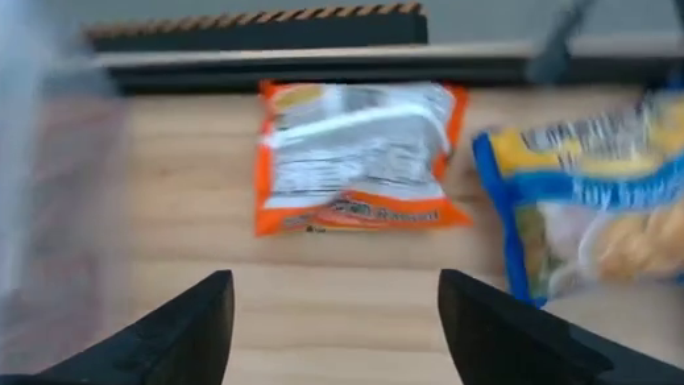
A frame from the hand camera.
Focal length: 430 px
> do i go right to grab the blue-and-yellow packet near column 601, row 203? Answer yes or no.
Yes
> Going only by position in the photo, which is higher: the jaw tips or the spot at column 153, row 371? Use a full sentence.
In the photo, the jaw tips appear higher than the spot at column 153, row 371.
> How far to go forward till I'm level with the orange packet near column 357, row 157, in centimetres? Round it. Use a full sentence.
Looking down the gripper's axis, the fingertips are behind the orange packet near column 357, row 157 by 17 centimetres.
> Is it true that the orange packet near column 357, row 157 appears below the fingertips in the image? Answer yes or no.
No.
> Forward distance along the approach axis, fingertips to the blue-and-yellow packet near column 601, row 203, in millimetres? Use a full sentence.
The along-axis distance from the fingertips to the blue-and-yellow packet near column 601, row 203 works out to 135 millimetres.
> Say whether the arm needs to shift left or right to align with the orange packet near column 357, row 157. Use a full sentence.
The orange packet near column 357, row 157 is positioned to the gripper's right.
